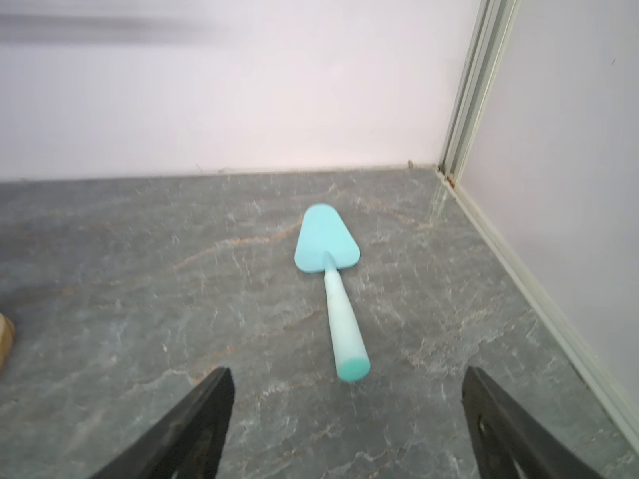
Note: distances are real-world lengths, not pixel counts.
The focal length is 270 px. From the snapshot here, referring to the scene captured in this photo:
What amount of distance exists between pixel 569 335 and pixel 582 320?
0.085 ft

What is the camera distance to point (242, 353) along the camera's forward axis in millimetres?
243

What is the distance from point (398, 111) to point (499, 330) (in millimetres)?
338

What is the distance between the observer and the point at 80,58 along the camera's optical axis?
374mm

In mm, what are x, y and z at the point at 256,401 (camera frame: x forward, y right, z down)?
(215, -47, 116)

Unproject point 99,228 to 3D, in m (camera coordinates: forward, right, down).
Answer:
(0.368, -0.275, -0.014)

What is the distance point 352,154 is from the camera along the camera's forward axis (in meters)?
0.468

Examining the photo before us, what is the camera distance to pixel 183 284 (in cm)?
29.9

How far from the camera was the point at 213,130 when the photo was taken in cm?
43.6

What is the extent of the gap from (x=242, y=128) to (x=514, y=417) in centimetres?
45.6

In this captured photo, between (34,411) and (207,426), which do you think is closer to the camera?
(207,426)

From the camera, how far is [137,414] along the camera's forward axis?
8.46 inches

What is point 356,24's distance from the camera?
35.6 centimetres

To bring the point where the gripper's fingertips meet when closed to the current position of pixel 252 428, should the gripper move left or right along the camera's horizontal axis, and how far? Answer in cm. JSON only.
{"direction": "left", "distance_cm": 5.8}

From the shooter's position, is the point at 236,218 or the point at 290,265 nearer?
the point at 290,265

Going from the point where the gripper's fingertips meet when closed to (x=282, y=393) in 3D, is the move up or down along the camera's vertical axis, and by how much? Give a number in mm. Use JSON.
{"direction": "down", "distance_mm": 64}

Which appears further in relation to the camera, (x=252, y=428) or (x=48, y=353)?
(x=48, y=353)

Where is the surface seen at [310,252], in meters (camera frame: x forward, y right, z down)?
(0.308, -0.008, 0.014)

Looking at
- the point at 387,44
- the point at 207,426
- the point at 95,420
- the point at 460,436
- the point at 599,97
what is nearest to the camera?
the point at 207,426

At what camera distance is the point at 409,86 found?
407mm

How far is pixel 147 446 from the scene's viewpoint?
2.63 inches

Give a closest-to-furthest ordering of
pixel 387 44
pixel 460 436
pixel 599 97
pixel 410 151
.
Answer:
1. pixel 460 436
2. pixel 599 97
3. pixel 387 44
4. pixel 410 151

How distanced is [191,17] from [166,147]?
6.99 inches

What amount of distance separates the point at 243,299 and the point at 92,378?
123 mm

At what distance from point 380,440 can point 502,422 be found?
0.151m

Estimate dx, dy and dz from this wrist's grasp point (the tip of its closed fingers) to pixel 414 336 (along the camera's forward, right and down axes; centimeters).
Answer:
(14.8, 7.9, 3.5)

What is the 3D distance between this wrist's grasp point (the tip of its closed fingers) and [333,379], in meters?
0.140
